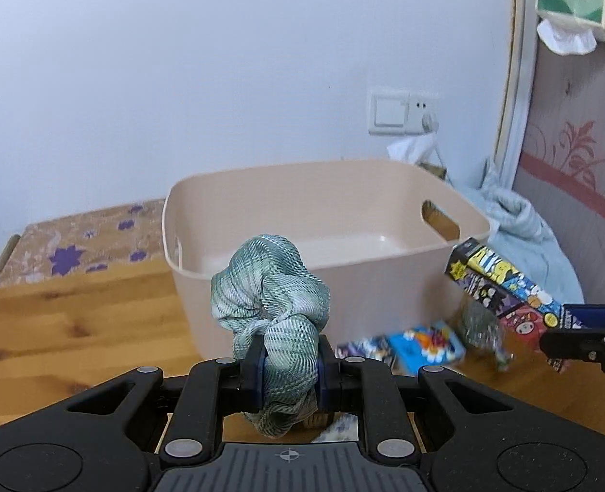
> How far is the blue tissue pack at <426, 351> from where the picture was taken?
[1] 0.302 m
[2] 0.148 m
[1]
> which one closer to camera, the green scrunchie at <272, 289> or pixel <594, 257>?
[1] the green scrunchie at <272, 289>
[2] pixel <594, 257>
[1]
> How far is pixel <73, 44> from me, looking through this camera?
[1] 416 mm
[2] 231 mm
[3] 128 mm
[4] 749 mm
[1]
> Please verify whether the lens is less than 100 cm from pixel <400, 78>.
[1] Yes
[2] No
[1]
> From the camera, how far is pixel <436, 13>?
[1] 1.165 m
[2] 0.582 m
[2]
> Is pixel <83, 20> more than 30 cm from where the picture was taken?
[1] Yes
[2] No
[1]
